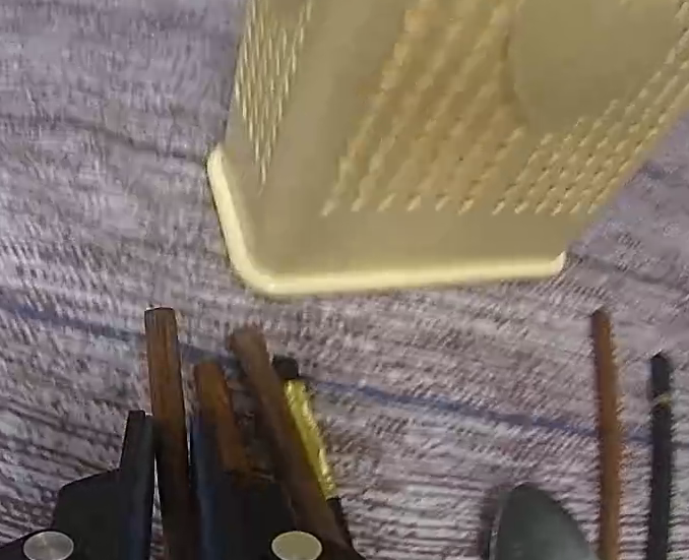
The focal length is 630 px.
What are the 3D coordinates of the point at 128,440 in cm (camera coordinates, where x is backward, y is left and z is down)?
(-10.2, 3.7, 2.9)

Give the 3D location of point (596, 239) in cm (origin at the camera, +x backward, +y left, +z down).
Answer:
(-25.7, -11.1, -1.7)

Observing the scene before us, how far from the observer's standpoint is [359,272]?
0.623 ft

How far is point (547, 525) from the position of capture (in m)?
0.16

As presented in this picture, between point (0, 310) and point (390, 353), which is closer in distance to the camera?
point (0, 310)

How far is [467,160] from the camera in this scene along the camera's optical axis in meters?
0.16

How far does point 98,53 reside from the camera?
223mm

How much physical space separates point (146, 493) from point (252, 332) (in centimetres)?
8.2

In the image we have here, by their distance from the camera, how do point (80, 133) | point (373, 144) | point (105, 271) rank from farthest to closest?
point (80, 133), point (105, 271), point (373, 144)

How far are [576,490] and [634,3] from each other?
13.7cm

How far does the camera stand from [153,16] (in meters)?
0.25

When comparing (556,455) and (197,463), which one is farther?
(556,455)

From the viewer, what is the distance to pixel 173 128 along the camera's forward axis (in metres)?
0.21

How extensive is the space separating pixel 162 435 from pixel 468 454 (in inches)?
3.68

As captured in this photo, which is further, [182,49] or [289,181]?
[182,49]

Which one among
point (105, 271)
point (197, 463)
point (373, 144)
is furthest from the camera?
point (105, 271)

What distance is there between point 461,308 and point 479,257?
0.058 feet

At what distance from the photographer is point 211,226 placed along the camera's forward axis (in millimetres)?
189

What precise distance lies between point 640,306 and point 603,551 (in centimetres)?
11.0

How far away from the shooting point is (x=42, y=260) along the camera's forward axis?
161 millimetres

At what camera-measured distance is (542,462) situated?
0.593 feet

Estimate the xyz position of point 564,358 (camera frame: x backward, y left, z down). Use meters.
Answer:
(-0.209, -0.079, 0.027)

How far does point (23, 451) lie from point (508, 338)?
15.2 centimetres
